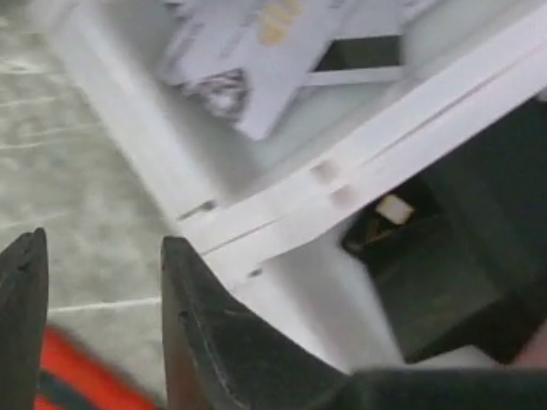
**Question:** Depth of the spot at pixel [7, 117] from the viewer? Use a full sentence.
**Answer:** Along the camera's viewing axis, the spot at pixel [7, 117] is 12.1 in out.

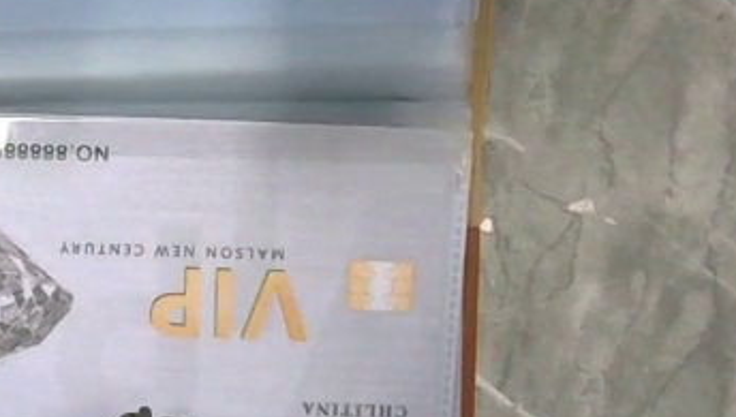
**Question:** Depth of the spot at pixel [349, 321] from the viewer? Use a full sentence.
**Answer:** Along the camera's viewing axis, the spot at pixel [349, 321] is 6.3 in out.

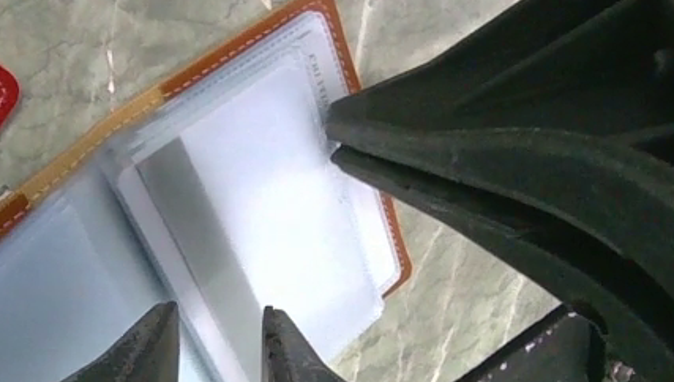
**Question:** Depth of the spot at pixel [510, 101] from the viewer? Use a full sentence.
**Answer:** Along the camera's viewing axis, the spot at pixel [510, 101] is 5.8 in out.

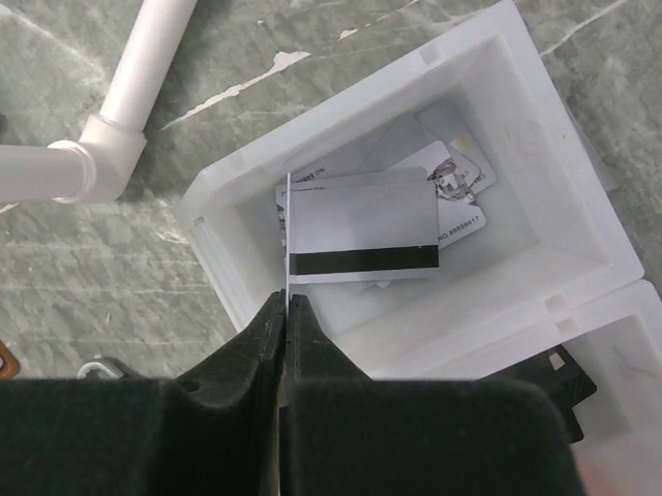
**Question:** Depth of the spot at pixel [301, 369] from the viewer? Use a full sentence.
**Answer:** Along the camera's viewing axis, the spot at pixel [301, 369] is 3.2 in out.

